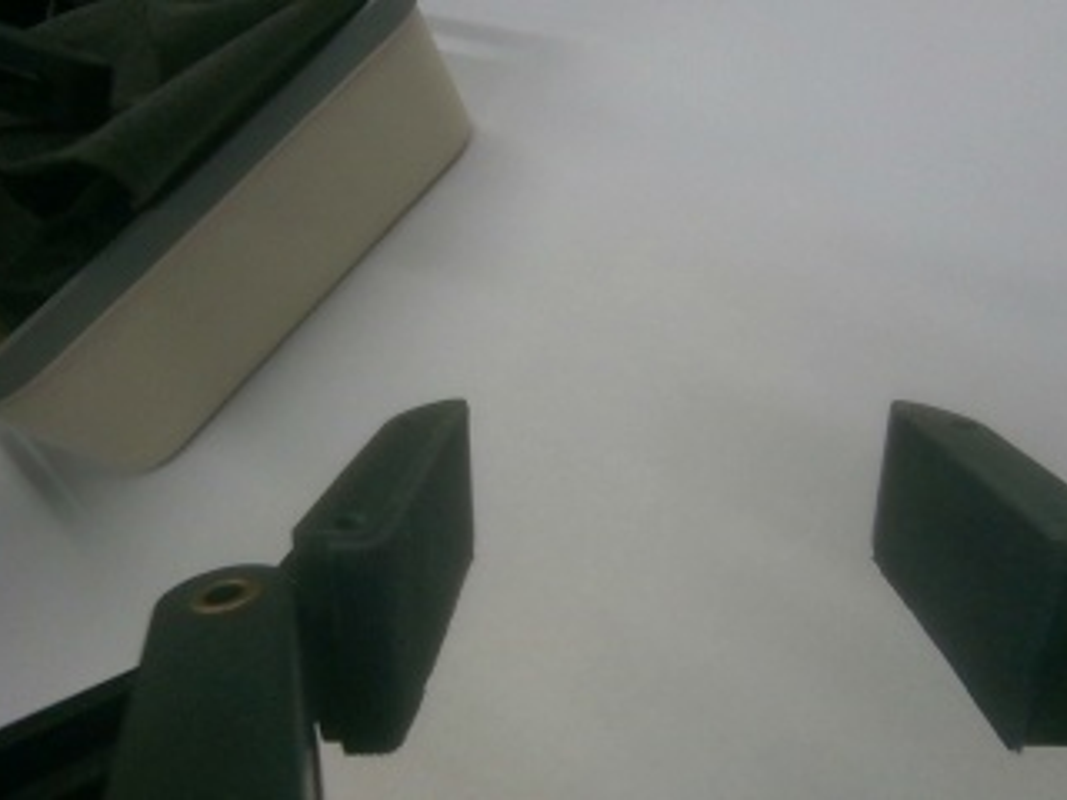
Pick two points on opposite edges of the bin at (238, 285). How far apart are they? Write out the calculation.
Actual size ≈ 24.1 cm
Edges: (24, 432), (452, 81)
Size in the image = √((452 − 24)² + (432 − 81)²) = 554 px
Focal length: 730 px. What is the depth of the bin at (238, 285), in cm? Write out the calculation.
Depth = focal length × actual size / size in the image = 730 × 24.1 / 554 = 31.8 cm
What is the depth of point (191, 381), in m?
0.318
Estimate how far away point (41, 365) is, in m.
0.268
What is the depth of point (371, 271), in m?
0.355
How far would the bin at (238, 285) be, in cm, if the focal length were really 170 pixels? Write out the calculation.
Depth = focal length × actual size / size in the image = 170 × 24.1 / 554 = 7.4 cm
